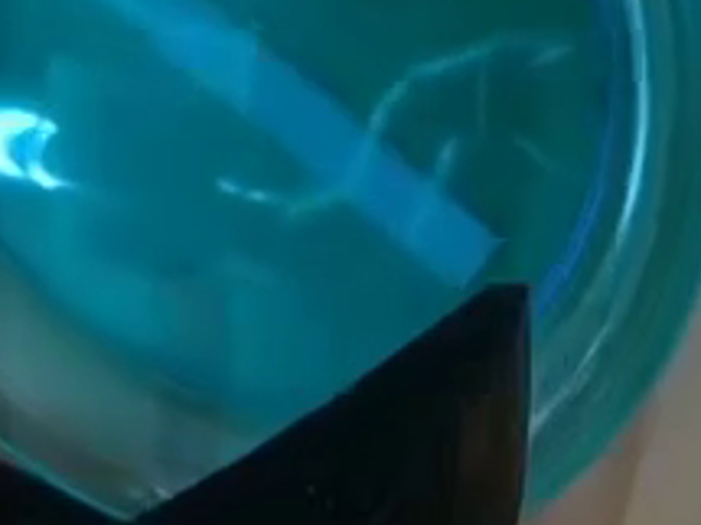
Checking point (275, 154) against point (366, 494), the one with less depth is point (366, 494).
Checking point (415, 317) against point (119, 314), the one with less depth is point (415, 317).
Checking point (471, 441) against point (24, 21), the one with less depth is point (471, 441).
